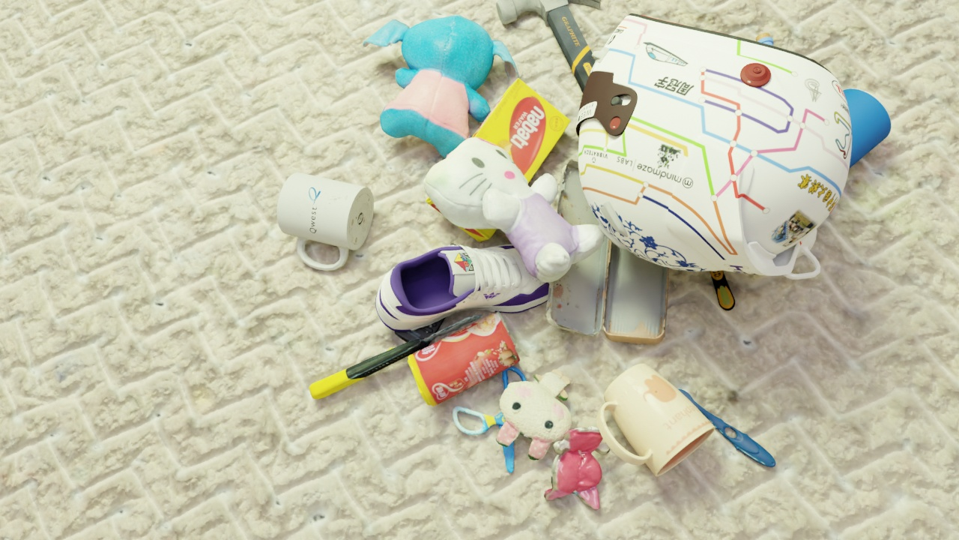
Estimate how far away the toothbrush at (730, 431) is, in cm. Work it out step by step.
Edges: (679, 389), (775, 464)
Actual size across the line of sight ≈ 14.0 cm
Size in the image = √((775 − 679)² + (464 − 389)²) = 122 px
Focal length ≈ 690 px
Depth = focal length × actual size / size in the image = 690 × 14.0 / 122 = 79.2 cm
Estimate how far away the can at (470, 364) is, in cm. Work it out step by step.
Edges: (416, 384), (510, 335)
Actual size across the line of sight ≈ 12.6 cm
Size in the image = √((510 − 416)² + (384 − 335)²) = 106 px
Depth = focal length × actual size / size in the image = 690 × 12.6 / 106 = 82.0 cm
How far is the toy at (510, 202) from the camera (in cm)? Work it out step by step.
Edges: (439, 161), (586, 257)
Actual size across the line of sight ≈ 20.3 cm
Size in the image = √((586 − 439)² + (257 − 161)²) = 176 px
Depth = focal length × actual size / size in the image = 690 × 20.3 / 176 = 79.6 cm
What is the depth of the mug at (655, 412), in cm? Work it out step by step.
Edges: (609, 384), (684, 458)
Actual size across the line of sight ≈ 11.7 cm
Size in the image = √((684 − 609)² + (458 − 384)²) = 105 px
Depth = focal length × actual size / size in the image = 690 × 11.7 / 105 = 76.9 cm
